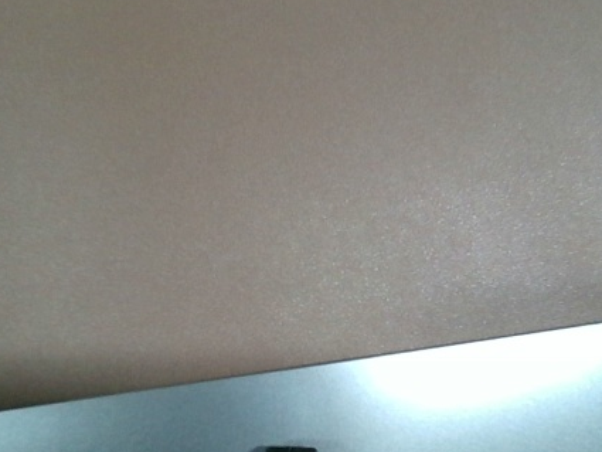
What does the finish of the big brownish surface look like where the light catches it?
Fine-grained and slightly sparkly
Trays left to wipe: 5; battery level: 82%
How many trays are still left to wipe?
5 trays
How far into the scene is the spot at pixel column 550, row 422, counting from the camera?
roughly 16.9 centimetres
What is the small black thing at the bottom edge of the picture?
It is a small dark shape mostly cut off by the frame, possibly part of the gripper.
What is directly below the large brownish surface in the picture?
A pale, shiny grey surface
